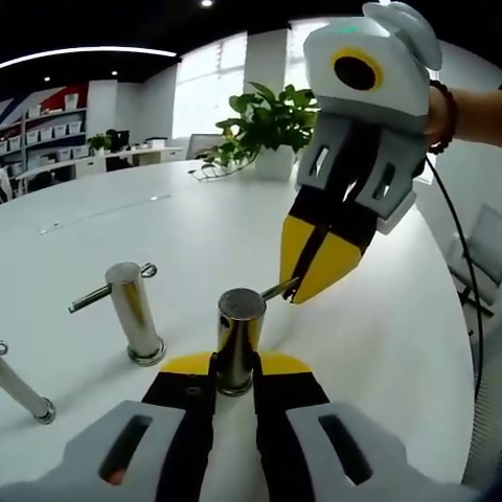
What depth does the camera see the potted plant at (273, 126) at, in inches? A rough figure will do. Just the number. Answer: 23
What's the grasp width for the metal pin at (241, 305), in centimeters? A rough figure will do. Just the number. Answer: 2
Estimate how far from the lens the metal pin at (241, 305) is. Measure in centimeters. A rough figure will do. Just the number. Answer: 9
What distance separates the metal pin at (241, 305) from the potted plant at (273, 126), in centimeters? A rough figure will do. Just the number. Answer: 67
